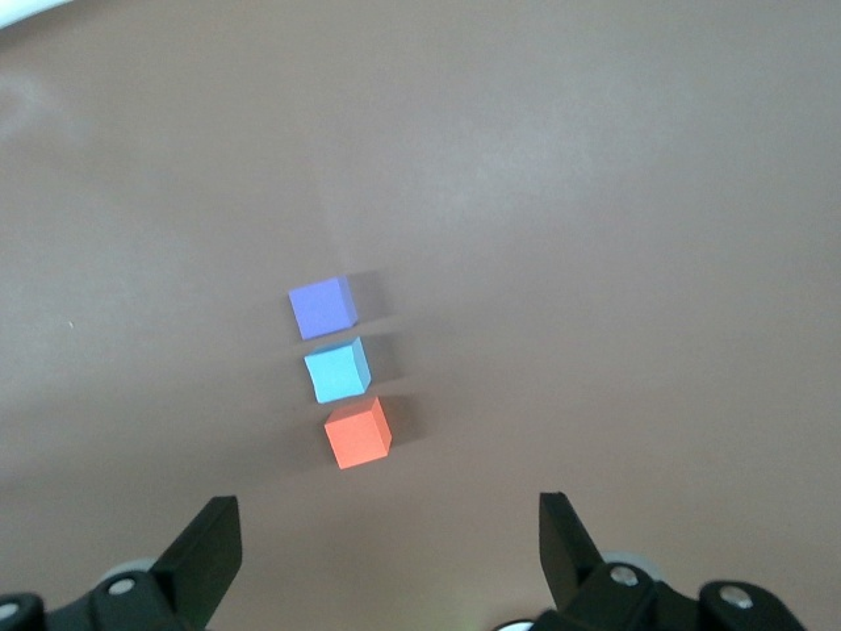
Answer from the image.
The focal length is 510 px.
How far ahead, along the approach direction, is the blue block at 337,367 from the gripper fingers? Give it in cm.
Approximately 43.8cm.
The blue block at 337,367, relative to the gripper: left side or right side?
Left.
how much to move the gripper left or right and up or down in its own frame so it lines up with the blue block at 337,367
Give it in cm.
8.8cm left / 5.0cm down.
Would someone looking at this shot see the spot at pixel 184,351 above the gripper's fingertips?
Yes.
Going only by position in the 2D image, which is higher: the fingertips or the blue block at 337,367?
The blue block at 337,367.
